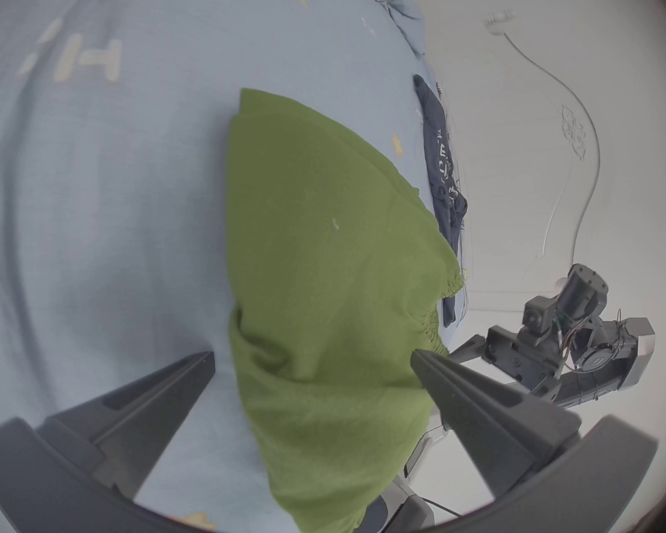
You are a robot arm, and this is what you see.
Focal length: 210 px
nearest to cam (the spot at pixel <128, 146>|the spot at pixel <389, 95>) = the spot at pixel <128, 146>
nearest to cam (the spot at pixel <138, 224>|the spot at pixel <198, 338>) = the spot at pixel <138, 224>
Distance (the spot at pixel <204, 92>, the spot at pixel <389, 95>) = 31.2 centimeters
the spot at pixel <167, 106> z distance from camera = 6.4 centimeters
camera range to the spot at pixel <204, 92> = 7.7 centimeters
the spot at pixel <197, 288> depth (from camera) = 8.5 centimeters
